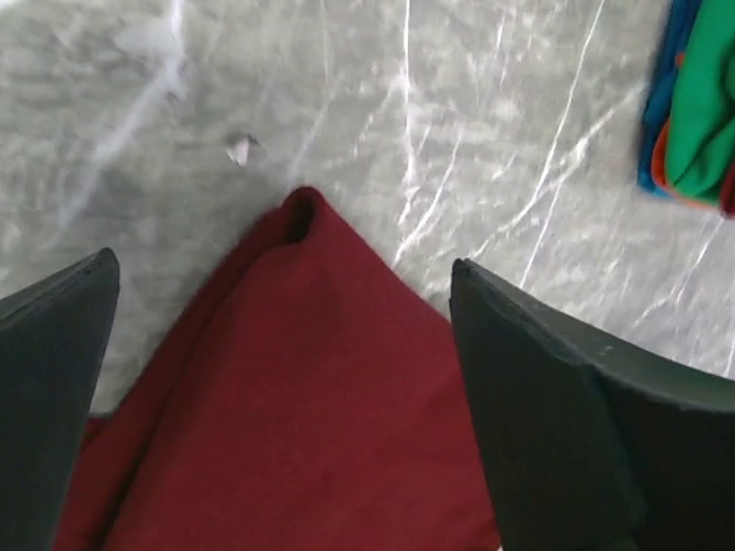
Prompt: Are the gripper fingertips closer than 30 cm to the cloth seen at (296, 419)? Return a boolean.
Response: True

